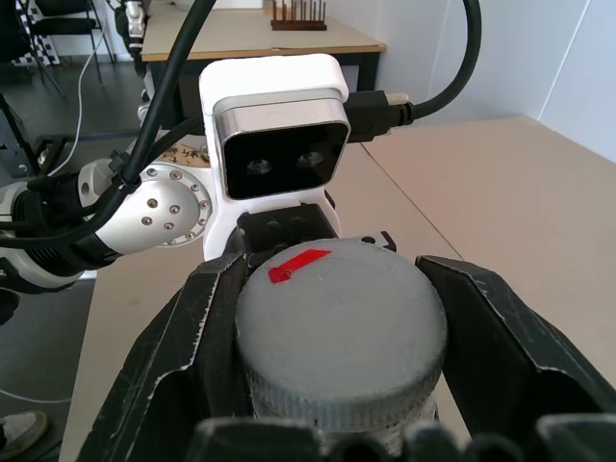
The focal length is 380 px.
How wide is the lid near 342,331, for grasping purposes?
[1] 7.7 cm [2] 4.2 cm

2

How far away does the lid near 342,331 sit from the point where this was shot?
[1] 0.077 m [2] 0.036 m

1

